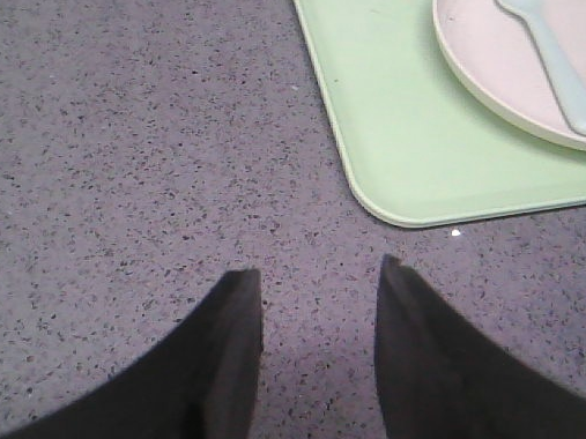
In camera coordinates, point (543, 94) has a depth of 360 millimeters.
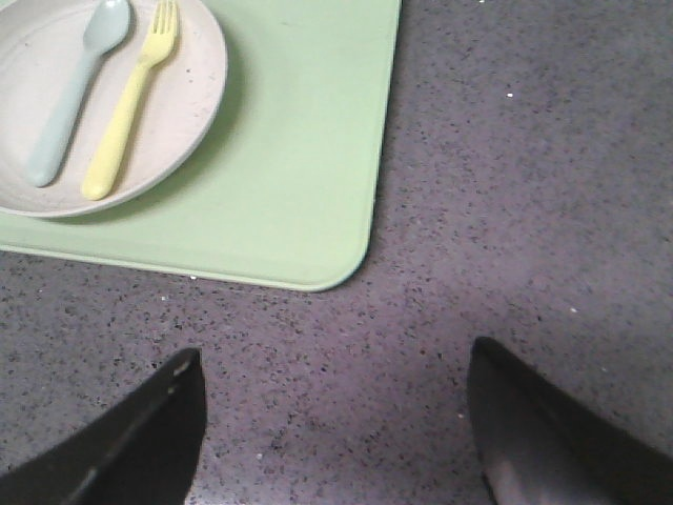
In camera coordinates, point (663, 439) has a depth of 260 millimeters.
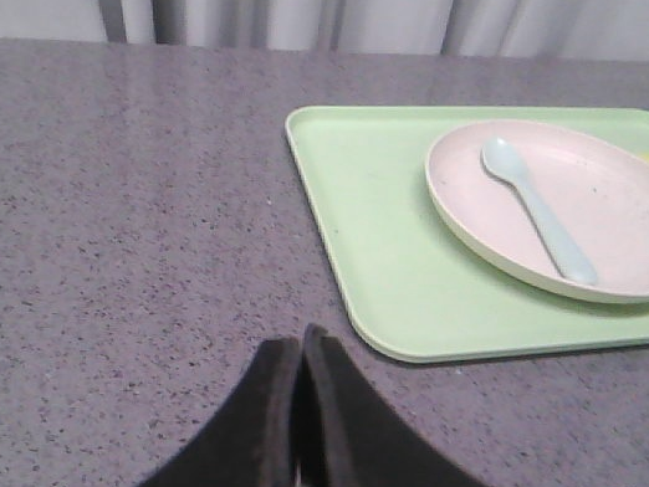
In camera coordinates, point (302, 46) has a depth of 641 millimeters.
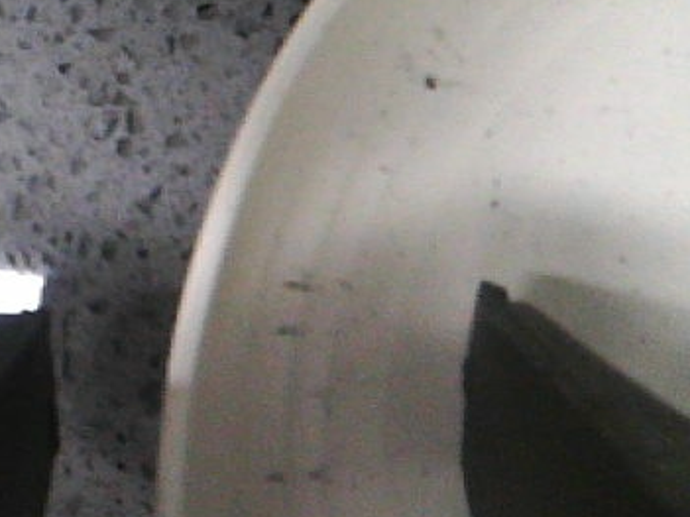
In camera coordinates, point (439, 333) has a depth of 133 millimeters.
